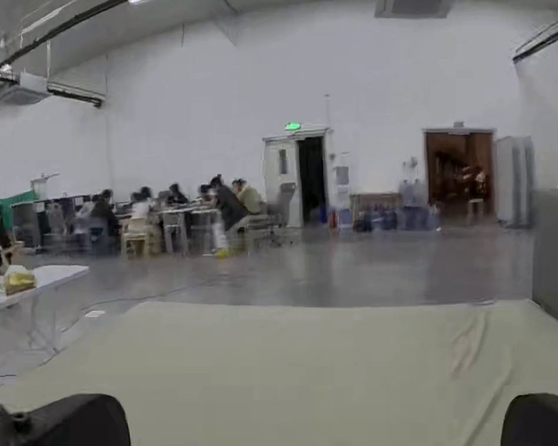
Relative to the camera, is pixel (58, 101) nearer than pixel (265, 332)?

no

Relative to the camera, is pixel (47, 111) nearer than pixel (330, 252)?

no

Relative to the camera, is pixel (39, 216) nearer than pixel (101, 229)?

no

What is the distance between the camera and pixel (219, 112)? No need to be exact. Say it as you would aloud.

seven hundred fifty-seven centimetres

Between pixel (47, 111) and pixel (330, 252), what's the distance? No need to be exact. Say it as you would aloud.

one thousand one centimetres

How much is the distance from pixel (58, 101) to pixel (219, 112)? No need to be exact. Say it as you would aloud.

five hundred eighty centimetres

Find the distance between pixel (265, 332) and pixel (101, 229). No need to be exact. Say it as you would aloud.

five hundred fifty-two centimetres

